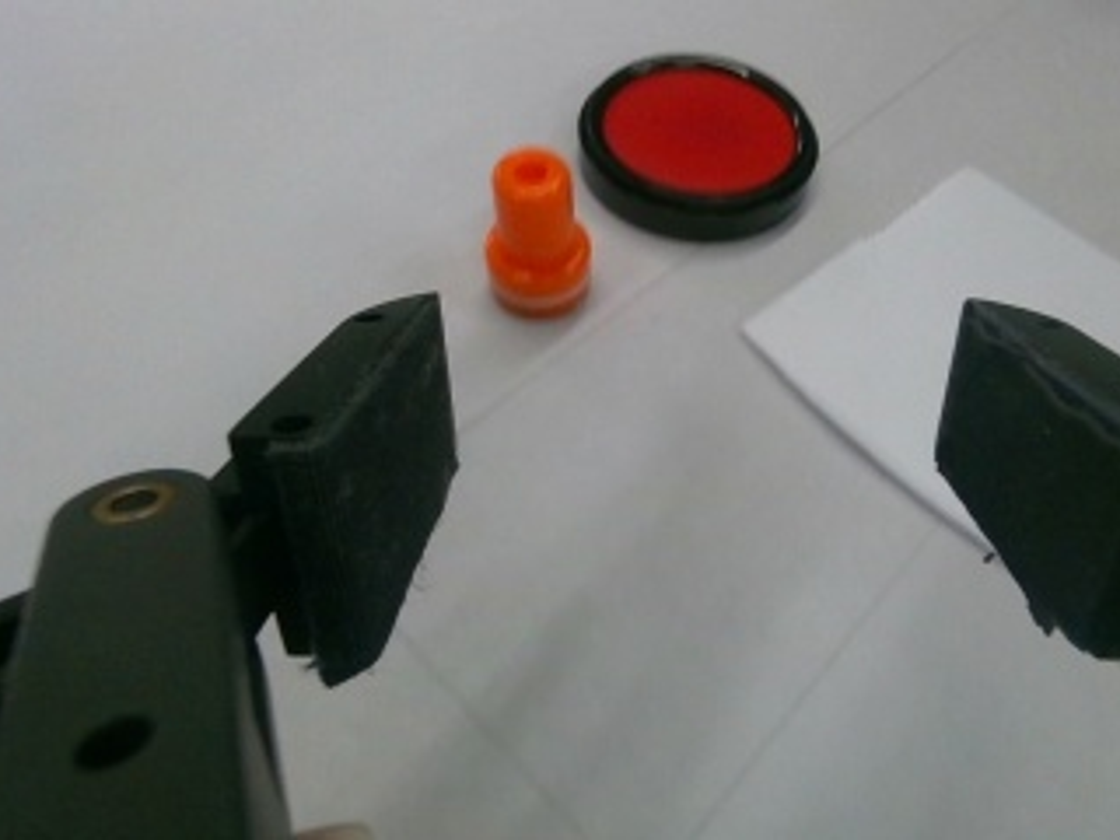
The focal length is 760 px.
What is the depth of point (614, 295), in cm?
19.6
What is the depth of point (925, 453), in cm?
17.8
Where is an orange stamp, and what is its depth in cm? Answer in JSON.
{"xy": [537, 232], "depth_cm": 17.3}
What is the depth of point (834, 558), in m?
0.163
